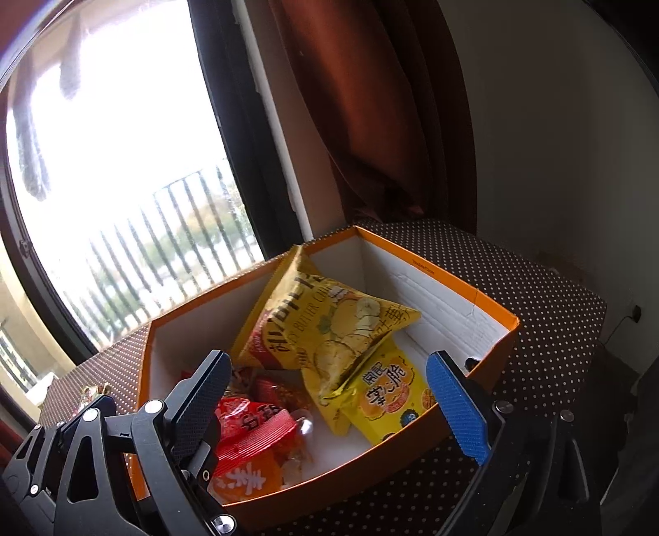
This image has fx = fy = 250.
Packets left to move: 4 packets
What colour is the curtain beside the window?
Reddish brown
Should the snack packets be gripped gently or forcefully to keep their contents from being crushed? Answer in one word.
Gently
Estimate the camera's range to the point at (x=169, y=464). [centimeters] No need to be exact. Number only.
4
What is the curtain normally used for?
Blocking light and giving privacy
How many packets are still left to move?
4 packets
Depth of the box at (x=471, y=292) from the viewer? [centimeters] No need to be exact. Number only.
18
